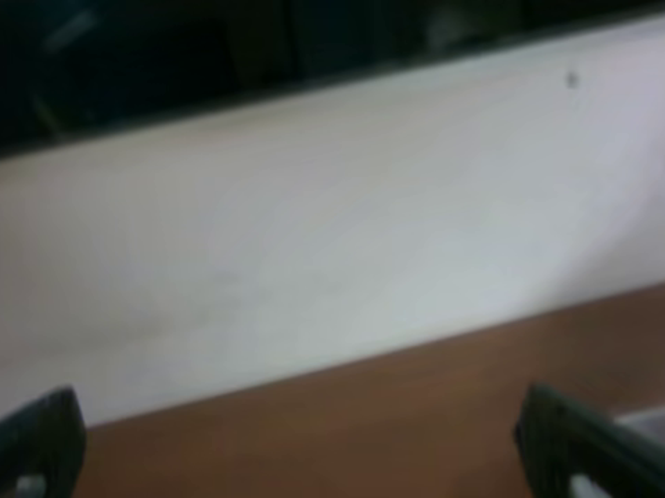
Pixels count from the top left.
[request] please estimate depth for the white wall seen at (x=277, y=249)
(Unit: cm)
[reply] 49.0 centimeters
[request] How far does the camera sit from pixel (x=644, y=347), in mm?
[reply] 482 millimeters
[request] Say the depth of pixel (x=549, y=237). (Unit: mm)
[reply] 540 millimeters
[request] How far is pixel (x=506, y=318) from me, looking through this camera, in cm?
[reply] 56.0 centimeters
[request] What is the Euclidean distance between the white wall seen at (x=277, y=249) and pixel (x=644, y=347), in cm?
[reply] 39.7 centimeters
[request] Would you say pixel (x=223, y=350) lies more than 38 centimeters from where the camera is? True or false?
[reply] True
